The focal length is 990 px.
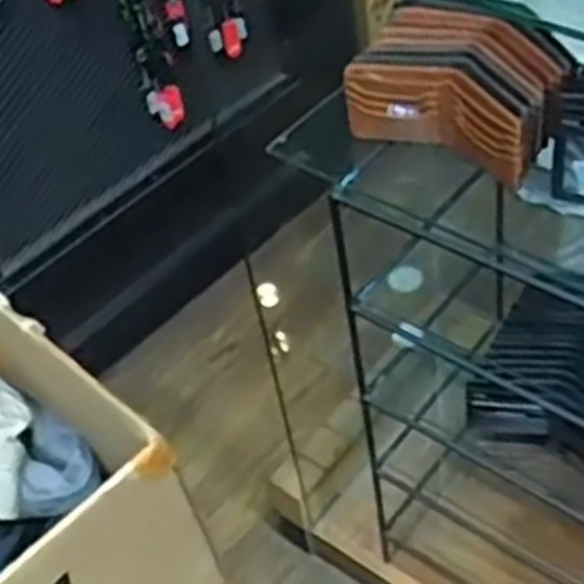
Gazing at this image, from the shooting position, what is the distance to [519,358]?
45.81 inches

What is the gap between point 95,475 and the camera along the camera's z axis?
1.16 meters

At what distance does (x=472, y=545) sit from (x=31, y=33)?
1.07 metres

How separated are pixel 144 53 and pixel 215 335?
66.0cm

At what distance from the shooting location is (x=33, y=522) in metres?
1.17

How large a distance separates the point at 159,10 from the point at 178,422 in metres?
0.79

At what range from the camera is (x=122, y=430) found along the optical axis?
3.347 ft

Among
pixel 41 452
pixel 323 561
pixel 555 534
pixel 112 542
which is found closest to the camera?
pixel 112 542

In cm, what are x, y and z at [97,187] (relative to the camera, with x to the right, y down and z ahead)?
(-35.4, -19.1, 185.4)

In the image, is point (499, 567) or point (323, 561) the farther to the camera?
point (323, 561)

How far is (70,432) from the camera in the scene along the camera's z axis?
1.23m

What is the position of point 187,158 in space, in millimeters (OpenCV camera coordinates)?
(-204, -264, 1982)

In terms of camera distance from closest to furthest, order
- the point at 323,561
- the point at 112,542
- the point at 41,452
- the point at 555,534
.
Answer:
the point at 112,542, the point at 41,452, the point at 555,534, the point at 323,561

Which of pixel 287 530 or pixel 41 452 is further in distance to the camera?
pixel 287 530

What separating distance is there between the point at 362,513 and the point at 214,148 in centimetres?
81.1

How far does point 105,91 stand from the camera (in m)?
1.78

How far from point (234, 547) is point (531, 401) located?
75.8 cm

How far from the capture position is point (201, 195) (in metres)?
2.05

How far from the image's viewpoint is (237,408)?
6.557 ft

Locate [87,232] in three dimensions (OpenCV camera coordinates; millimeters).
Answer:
(-377, -110, 1882)

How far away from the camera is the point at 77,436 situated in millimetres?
1212

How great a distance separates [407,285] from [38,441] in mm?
611

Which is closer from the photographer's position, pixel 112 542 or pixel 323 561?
pixel 112 542
